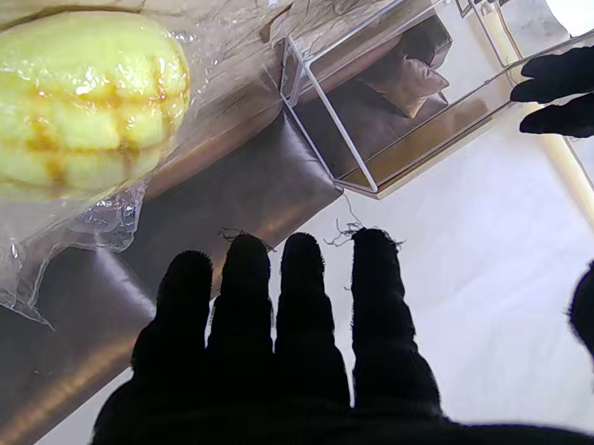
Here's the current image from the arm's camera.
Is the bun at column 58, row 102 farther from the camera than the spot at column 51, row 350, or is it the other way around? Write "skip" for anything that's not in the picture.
The spot at column 51, row 350

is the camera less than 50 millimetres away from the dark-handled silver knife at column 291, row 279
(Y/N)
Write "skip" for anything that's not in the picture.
skip

